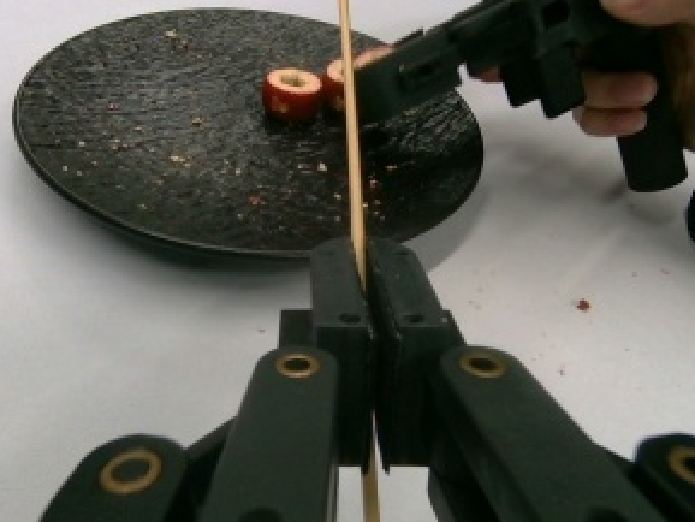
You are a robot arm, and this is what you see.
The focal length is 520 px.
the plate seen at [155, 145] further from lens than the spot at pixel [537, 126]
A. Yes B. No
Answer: B
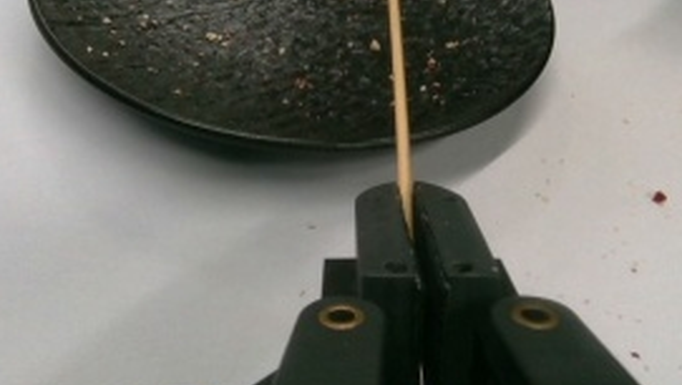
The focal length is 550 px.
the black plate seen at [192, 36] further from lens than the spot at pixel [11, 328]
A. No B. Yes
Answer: B
